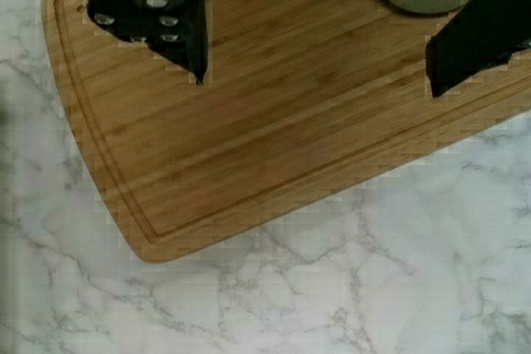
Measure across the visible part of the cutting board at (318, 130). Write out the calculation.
Actual span ≈ 35.8 cm
Endpoints: (73, 130), (480, 130)
Span in pixels = 480 - 73 = 407 px
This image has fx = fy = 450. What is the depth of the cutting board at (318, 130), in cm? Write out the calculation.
Depth = focal length × actual span / span in pixels = 450 × 35.8 / 407 = 39.6 cm
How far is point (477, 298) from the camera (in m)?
0.372
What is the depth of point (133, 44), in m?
0.426
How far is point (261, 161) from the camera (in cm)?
39.3
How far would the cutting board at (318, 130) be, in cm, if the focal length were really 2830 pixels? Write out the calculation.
Depth = focal length × actual span / span in pixels = 2830 × 35.8 / 407 = 248.9 cm
